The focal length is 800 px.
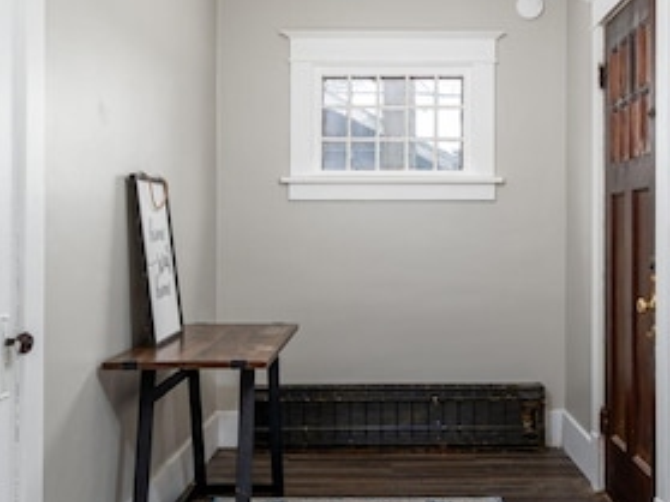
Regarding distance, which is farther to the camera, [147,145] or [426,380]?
[426,380]

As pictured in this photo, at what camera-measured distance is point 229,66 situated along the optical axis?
15.1 ft

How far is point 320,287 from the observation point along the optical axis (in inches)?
181

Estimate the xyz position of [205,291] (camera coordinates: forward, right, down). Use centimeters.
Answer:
(433, -67, 21)

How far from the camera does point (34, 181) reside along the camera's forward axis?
2.24 m

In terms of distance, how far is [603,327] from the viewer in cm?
374

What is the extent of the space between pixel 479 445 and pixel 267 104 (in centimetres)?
224

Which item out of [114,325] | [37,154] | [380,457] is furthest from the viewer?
[380,457]

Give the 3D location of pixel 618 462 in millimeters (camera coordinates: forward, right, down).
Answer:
(3405, 1227, 910)

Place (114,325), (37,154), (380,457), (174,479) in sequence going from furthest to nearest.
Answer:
(380,457) → (174,479) → (114,325) → (37,154)

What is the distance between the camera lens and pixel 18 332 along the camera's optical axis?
2.19 metres

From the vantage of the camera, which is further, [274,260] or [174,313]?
[274,260]

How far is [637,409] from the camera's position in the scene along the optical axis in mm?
3160

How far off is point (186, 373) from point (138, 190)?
0.79 m

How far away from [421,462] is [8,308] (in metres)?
2.58

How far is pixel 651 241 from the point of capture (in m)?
2.99

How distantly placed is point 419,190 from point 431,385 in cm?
109

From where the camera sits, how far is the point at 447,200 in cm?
452

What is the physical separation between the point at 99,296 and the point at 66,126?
0.60 meters

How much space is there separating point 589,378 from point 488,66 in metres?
1.81

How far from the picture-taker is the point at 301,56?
14.9ft

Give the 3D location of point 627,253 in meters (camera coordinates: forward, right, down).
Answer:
(3.34, 1.26, 0.01)

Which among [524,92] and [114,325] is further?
[524,92]
